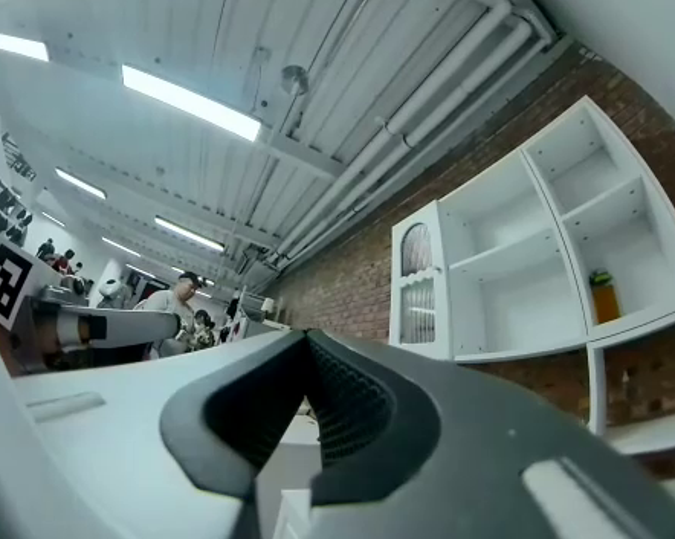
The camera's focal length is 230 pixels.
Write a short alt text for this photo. A fisheye view past a dark gripper toward a white wall cabinet in a busy workshop-like room.
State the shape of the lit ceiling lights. Long, thin rectangles
I'd like the distance from the camera to point (x=249, y=174). Give it in metres. 2.3 metres.
What's the distance to point (x=408, y=81) from the camera position? Give it in metres. 1.2 metres.
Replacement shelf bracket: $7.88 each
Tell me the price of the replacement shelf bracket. The replacement shelf bracket costs $7.88.
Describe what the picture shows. A gripper with dark, textured fingers is in the foreground, with white shelving on a brick wall to the right, people in the background to the left, and pipes and long lights on the ceiling.
Does the cabinet door at (x=417, y=286) sit beyond the 2 metres mark from the camera? No.
From where this photo was taken, how far away is point (x=106, y=156)? Give it in metres. 2.1 metres.
